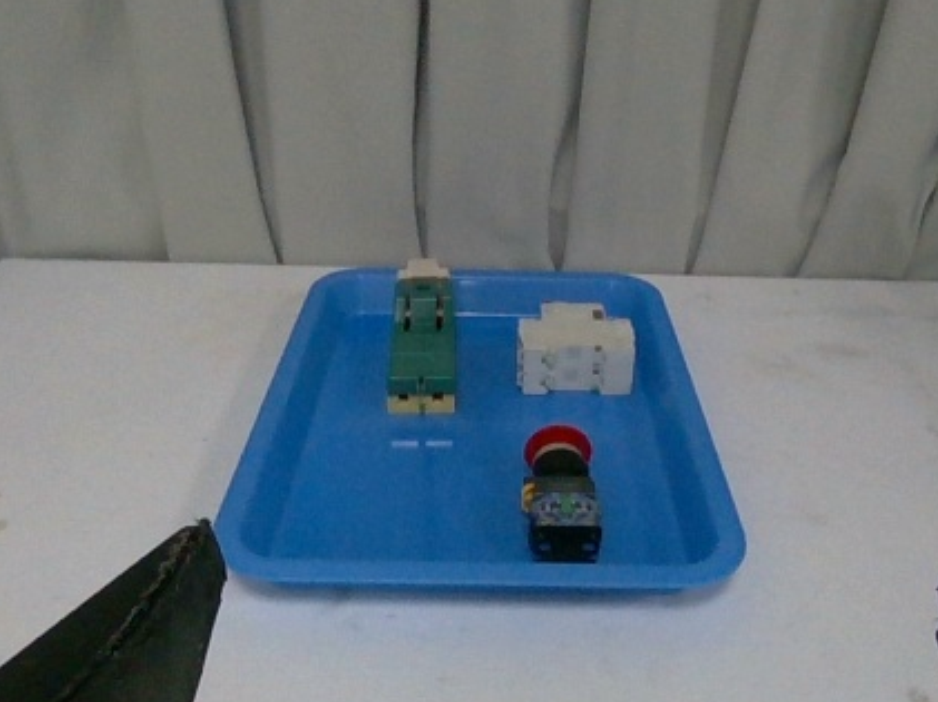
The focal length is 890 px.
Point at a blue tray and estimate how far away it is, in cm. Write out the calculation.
Location: (379, 493)
Opposite edges: (254, 425), (708, 433)
Apparent span = sqrt((708 - 254)^2 + (433 - 425)^2) = 454 px
True span ≈ 25.9 cm
Distance = focal length * true span / apparent span = 890 * 25.9 / 454 = 50.8 cm
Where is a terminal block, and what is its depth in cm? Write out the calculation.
Location: (575, 355)
Opposite edges: (517, 346), (633, 349)
Apparent span = sqrt((633 - 517)^2 + (349 - 346)^2) = 116 px
True span ≈ 7.5 cm
Distance = focal length * true span / apparent span = 890 * 7.5 / 116 = 57.5 cm
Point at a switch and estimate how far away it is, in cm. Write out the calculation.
Location: (424, 342)
Opposite edges: (391, 337), (455, 337)
Apparent span = 455 - 391 = 64 px
True span ≈ 4.3 cm
Distance = focal length * true span / apparent span = 890 * 4.3 / 64 = 59.8 cm
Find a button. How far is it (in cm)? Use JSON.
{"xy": [560, 493], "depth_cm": 45.9}
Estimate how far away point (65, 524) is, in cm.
48.0
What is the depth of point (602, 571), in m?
0.415
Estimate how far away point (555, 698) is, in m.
0.391
